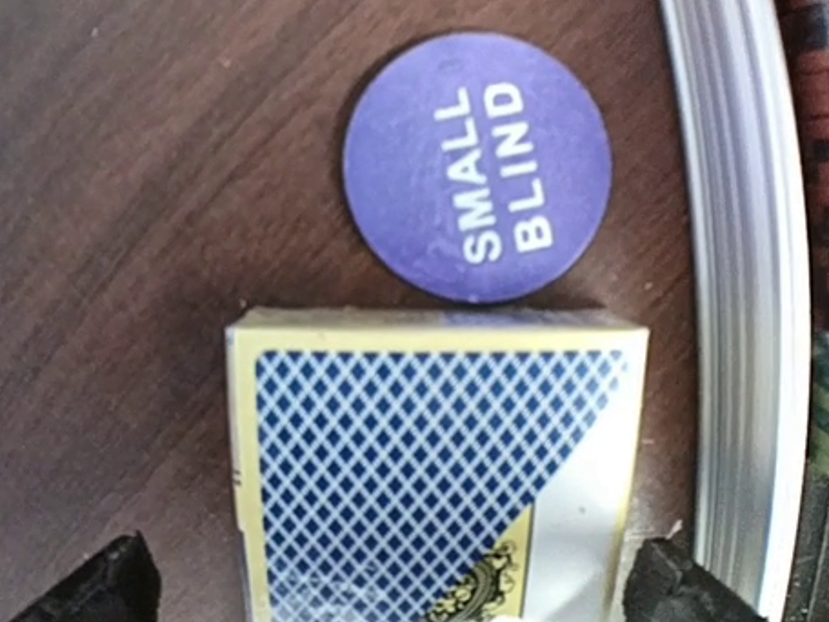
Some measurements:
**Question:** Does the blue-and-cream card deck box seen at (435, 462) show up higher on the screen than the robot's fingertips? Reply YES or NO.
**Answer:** YES.

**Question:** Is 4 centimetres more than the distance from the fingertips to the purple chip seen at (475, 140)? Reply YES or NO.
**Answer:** NO.

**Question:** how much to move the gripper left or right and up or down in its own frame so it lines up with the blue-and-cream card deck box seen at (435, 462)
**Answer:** Right: 0.6 centimetres and up: 2.3 centimetres.

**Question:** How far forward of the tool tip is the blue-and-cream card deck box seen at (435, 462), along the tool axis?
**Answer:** 0.6 centimetres.

